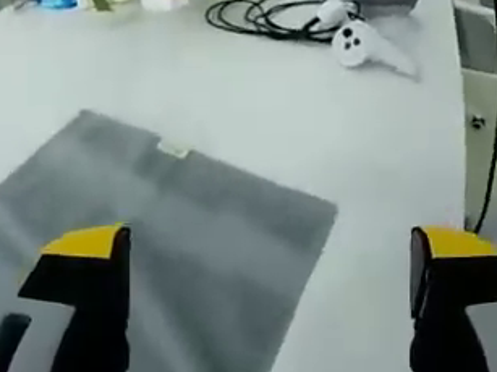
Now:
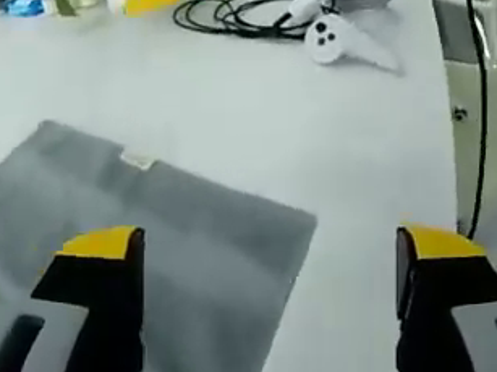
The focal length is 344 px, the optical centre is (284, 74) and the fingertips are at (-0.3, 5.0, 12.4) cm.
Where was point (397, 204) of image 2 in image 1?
[411, 202]
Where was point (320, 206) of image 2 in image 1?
[340, 198]
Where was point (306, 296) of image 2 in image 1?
[326, 280]
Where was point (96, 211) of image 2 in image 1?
[132, 195]
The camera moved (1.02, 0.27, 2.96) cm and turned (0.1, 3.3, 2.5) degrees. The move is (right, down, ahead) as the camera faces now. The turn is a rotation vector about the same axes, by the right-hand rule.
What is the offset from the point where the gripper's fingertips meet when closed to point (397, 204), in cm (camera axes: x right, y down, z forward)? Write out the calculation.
Match in image 1: (411, 202)
Lens distortion: too large to triangulate
Depth ~ 26.6 cm
Right of the camera ~ 9.6 cm
Down from the camera ~ 11.0 cm
From the fingertips = (right, down, depth) - fingertips = (9.6, 11.0, 26.6) - (-0.3, 5.0, 12.4) = (9.9, 6.0, 14.2) cm
Between the fingers? no
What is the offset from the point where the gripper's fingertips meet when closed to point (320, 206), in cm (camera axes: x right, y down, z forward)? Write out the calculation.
Match in image 1: (340, 198)
Lens distortion: too large to triangulate
Depth ~ 26.8 cm
Right of the camera ~ 2.9 cm
Down from the camera ~ 10.9 cm
From the fingertips = (right, down, depth) - fingertips = (2.9, 10.9, 26.8) - (-0.3, 5.0, 12.4) = (3.2, 5.9, 14.4) cm
Between the fingers? no
